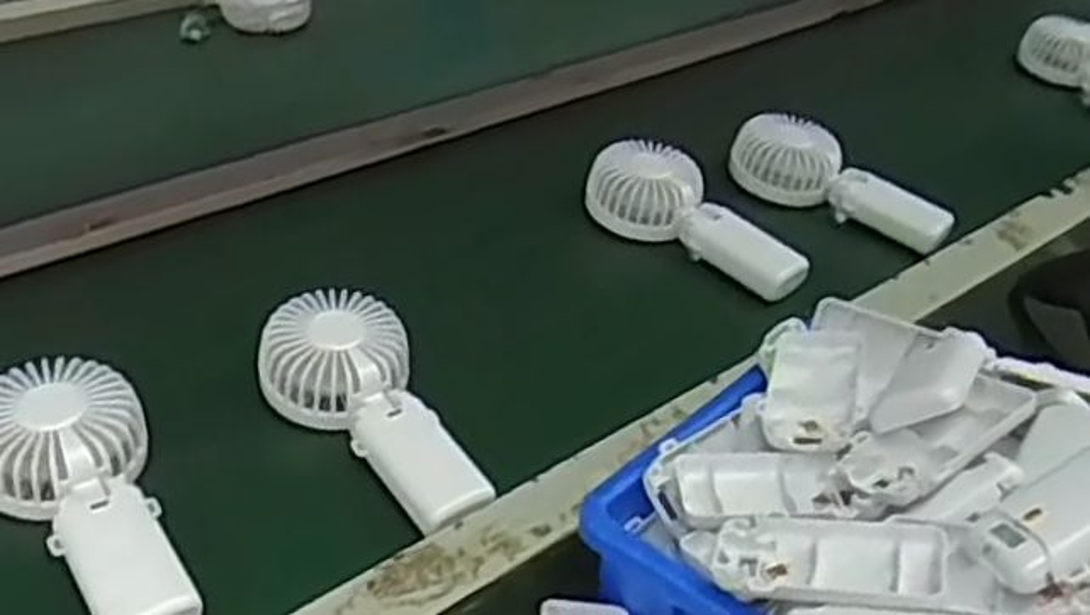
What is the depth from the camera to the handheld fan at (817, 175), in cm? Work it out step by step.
Edges: (732, 143), (955, 220)
Actual span parallel to the image plane ≈ 19.0 cm
Apparent span = sqrt((955 - 732)^2 + (220 - 143)^2) = 236 px
Focal length ≈ 1100 px
Distance from the camera = focal length * actual span / apparent span = 1100 * 19.0 / 236 = 88.6 cm
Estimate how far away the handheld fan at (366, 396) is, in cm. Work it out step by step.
Edges: (297, 295), (431, 534)
Actual span parallel to the image plane ≈ 15.7 cm
Apparent span = sqrt((431 - 297)^2 + (534 - 295)^2) = 274 px
Distance from the camera = focal length * actual span / apparent span = 1100 * 15.7 / 274 = 63.0 cm
